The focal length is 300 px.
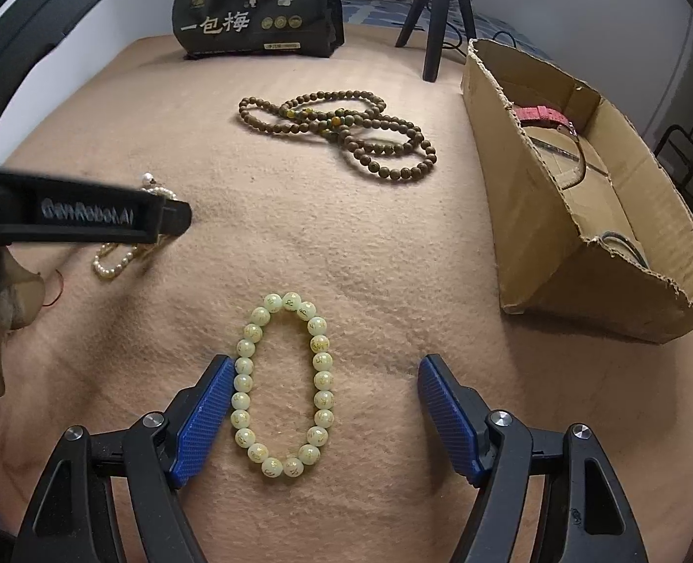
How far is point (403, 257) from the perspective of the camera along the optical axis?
14.2 centimetres

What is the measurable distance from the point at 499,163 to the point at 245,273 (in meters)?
0.143

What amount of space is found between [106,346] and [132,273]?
4.3 cm

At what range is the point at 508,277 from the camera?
0.413ft

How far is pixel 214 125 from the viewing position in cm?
19.8

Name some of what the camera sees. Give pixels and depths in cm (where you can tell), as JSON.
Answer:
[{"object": "open cardboard box", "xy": [555, 217], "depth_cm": 8.6}, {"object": "pale green bead bracelet", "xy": [283, 385]}, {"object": "pink strap", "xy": [543, 115], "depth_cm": 12.6}, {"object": "black tripod", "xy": [435, 12]}]

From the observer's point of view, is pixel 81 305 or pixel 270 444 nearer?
pixel 270 444

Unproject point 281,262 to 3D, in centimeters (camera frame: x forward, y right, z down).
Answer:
(13.8, -3.0, -0.9)

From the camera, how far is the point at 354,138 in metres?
0.175

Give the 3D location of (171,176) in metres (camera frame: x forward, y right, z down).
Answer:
(0.168, -0.115, -0.070)

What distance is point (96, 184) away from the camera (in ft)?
0.200

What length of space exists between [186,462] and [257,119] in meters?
0.212

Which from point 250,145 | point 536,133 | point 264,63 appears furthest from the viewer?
point 264,63

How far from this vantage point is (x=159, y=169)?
17.2 cm

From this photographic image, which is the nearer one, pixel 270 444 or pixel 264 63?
pixel 270 444

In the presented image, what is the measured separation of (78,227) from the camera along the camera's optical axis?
0.058 metres

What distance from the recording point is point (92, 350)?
11.0 centimetres

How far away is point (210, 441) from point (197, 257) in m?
0.091
